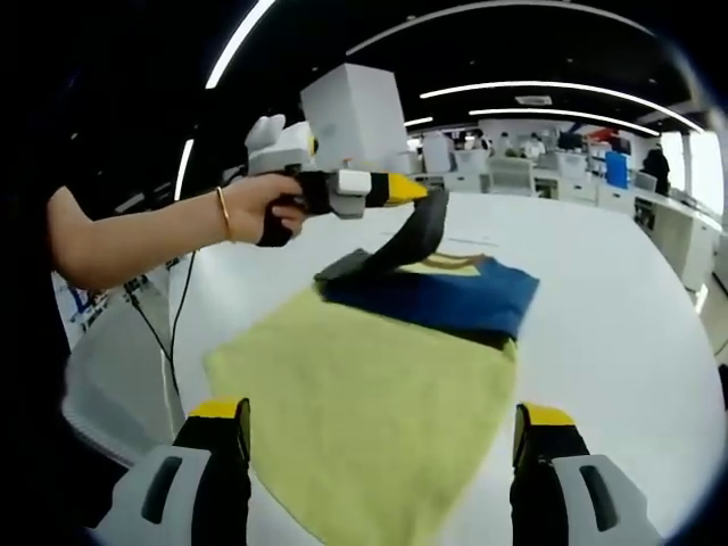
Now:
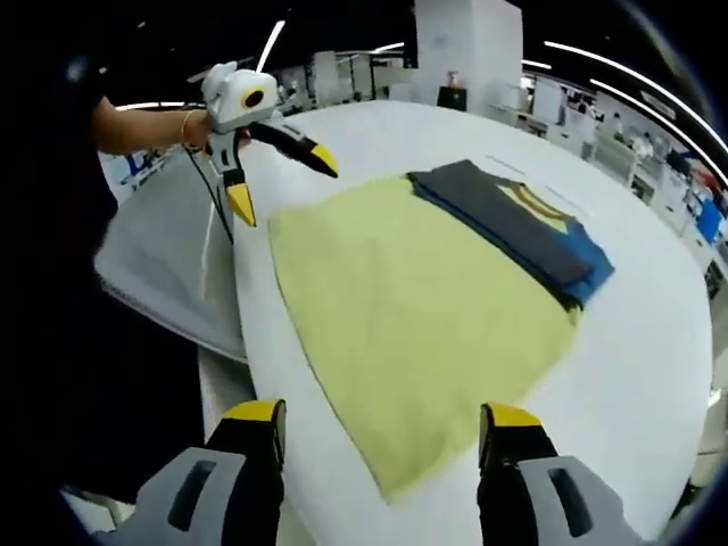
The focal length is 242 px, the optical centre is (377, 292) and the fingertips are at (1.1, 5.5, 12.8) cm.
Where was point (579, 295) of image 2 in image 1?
[509, 326]
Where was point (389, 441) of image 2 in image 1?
[361, 535]
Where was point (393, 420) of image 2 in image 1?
[357, 517]
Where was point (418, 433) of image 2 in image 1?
[386, 521]
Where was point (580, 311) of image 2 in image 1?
[514, 342]
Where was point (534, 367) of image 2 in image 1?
[482, 419]
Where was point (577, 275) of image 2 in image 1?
[501, 310]
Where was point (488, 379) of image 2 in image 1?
[438, 451]
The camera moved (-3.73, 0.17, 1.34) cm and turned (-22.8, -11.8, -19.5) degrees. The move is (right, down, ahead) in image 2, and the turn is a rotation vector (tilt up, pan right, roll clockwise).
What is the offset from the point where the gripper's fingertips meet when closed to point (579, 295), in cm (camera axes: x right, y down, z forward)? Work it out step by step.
Match in image 1: (509, 326)
Lens distortion: too large to triangulate
Estimated depth: about 18.9 cm
Right of the camera: about 21.3 cm
Down from the camera: about 0.2 cm
From the fingertips = (right, down, depth) - fingertips = (21.3, 0.2, 18.9) - (1.1, 5.5, 12.8) = (20.2, -5.3, 6.1) cm
If I closed now, would that point be between the fingertips? no
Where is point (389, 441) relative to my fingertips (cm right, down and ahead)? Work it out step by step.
Match in image 1: (361, 535)
Lens distortion: too large to triangulate
Estimated depth: about 13.9 cm
Right of the camera: about 0.8 cm
Down from the camera: about 9.9 cm
From the fingertips = (right, down, depth) - fingertips = (0.8, 9.9, 13.9) - (1.1, 5.5, 12.8) = (-0.3, 4.4, 1.1) cm
If I closed now, would that point be between the fingertips? no
